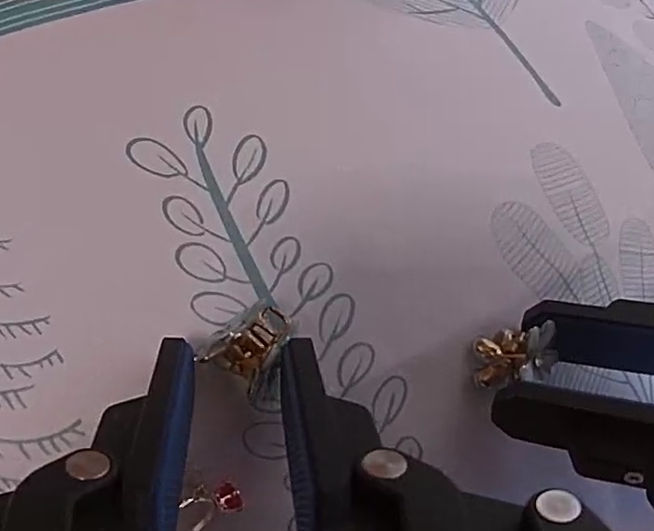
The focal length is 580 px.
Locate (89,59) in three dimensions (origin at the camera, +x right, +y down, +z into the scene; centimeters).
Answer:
(-6.9, -6.0, 15.0)

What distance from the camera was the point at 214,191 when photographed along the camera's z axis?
145mm

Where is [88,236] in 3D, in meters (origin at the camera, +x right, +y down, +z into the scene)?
(-0.058, -0.006, 0.132)

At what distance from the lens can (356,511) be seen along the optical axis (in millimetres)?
71

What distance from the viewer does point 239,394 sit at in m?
0.128

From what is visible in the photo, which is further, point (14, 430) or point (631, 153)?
point (631, 153)

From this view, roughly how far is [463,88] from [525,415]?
4.29 inches

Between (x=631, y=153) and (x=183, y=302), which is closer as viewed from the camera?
(x=183, y=302)

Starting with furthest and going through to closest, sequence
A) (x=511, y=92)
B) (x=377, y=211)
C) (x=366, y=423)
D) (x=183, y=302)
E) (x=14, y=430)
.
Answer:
(x=511, y=92), (x=377, y=211), (x=183, y=302), (x=14, y=430), (x=366, y=423)

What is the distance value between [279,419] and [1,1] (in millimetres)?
154

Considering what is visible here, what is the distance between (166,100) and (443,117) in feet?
0.277

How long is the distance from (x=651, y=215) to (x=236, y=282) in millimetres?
148

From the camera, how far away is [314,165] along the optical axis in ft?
0.509

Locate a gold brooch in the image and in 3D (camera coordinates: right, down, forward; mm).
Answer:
(248,345), at (-17, 18, 129)

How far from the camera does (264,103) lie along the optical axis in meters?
0.159

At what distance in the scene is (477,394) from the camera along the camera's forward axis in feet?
0.468

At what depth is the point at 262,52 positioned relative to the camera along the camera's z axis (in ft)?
0.544

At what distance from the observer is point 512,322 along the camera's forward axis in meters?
0.153
